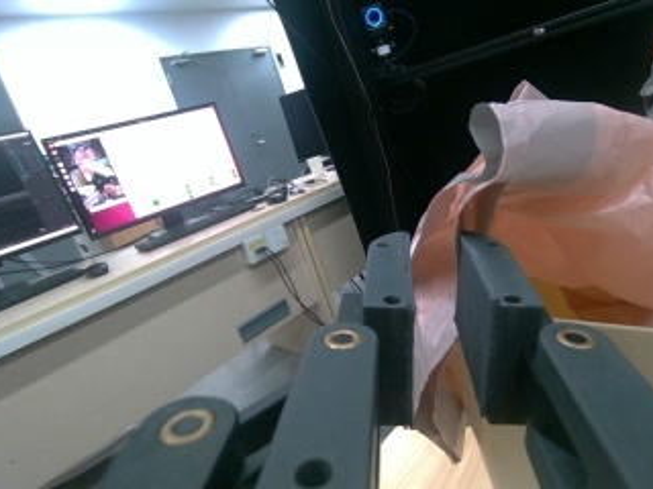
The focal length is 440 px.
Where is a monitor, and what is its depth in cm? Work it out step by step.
Location: (143, 168)
Edge pixels: (71, 194), (234, 159)
Apparent size = sqrt((234 - 71)**2 + (194 - 159)**2) = 167 px
Real size ~ 58.7 cm
Distance from the camera = focal length * real size / apparent size = 440 * 58.7 / 167 = 154.7 cm
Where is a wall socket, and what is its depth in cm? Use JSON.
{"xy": [272, 239], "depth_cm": 155.7}
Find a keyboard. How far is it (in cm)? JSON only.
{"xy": [13, 294], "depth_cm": 129.0}
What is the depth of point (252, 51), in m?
5.220
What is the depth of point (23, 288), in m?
1.334
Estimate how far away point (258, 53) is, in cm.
528.5
